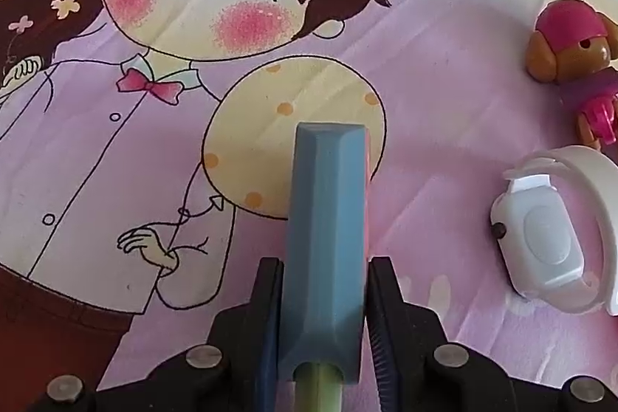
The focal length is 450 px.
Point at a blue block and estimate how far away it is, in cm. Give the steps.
Position in the image: (326, 239)
Edge pixels: (280, 312), (363, 317)
Span in pixels = √((363 - 280)² + (317 - 312)²) = 83 px
Physical span ≈ 1.8 cm
Distance from the camera = focal length × physical span / span in pixels = 450 × 1.8 / 83 = 9.8 cm
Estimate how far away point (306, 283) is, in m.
0.097
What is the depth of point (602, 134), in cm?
14.6
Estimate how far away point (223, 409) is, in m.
0.069
